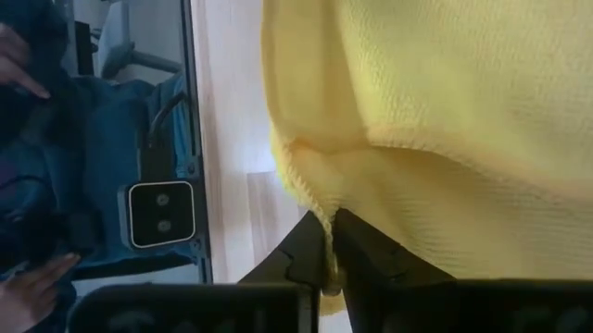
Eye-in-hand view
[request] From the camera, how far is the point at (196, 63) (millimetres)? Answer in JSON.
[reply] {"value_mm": 236}
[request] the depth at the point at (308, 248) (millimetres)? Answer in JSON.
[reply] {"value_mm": 75}
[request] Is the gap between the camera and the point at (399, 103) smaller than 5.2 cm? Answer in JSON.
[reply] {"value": false}
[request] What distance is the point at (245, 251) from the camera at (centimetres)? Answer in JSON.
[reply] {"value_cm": 20.1}
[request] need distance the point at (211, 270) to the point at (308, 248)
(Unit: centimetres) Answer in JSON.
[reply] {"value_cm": 18.3}
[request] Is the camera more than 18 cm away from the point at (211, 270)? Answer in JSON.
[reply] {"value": true}
